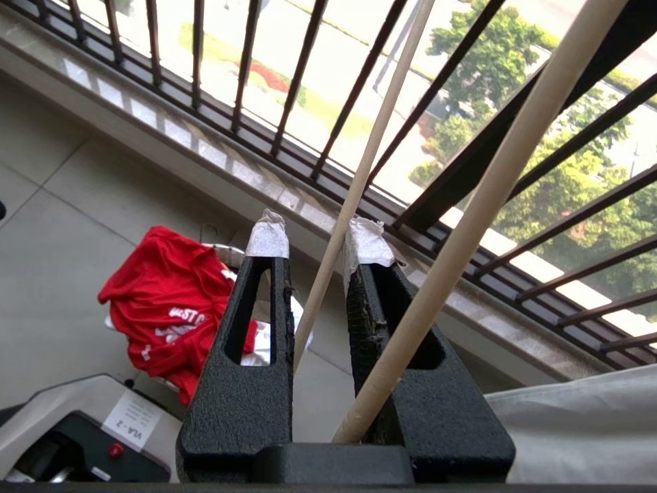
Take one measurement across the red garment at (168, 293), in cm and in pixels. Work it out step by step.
True size ≈ 31.0 cm
Opposite edges: (136, 367), (192, 240)
Apparent size = √((192 - 136)² + (367 - 240)²) = 139 px
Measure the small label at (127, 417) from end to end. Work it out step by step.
True size ≈ 10.1 cm
Opposite edges: (113, 408), (151, 431)
Apparent size = √((151 - 113)² + (431 - 408)²) = 44 px
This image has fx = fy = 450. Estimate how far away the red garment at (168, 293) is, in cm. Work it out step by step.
Depth = focal length · true size / apparent size = 450 · 31.0 / 139 = 100.4 cm
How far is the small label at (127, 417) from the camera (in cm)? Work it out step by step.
Depth = focal length · true size / apparent size = 450 · 10.1 / 44 = 103.3 cm
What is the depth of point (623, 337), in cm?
120.3
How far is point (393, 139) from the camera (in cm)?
98.8
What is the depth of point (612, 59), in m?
0.64
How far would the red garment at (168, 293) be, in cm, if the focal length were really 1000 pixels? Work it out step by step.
Depth = focal length · true size / apparent size = 1000 · 31.0 / 139 = 223.0 cm
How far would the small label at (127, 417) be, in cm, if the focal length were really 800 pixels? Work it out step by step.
Depth = focal length · true size / apparent size = 800 · 10.1 / 44 = 183.6 cm
